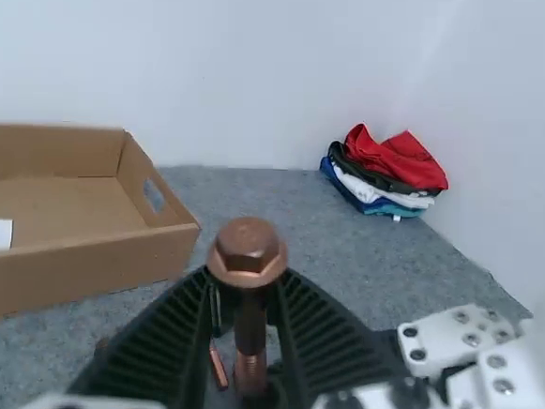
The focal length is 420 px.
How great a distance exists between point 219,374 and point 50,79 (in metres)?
0.358

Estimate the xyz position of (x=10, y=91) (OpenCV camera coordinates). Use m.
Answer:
(-0.277, -0.120, 0.447)

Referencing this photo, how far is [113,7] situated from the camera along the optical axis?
0.452 metres

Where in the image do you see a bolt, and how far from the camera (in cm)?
(246, 254), 10.9 cm

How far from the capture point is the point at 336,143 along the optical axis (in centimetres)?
79.2

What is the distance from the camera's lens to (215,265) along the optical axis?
113 millimetres

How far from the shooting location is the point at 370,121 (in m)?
0.815

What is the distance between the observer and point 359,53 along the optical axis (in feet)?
2.269

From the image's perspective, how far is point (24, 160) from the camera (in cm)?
44.4

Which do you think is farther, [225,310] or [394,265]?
[394,265]

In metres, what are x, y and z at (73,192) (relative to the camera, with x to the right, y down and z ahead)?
(-0.221, -0.013, 0.472)

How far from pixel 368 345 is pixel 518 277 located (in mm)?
714

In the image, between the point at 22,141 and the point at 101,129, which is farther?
the point at 101,129

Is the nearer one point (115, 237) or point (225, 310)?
point (225, 310)

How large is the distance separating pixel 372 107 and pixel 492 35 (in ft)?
0.723

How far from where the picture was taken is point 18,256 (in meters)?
0.291

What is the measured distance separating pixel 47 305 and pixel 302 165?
0.527m

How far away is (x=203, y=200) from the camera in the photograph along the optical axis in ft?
1.849
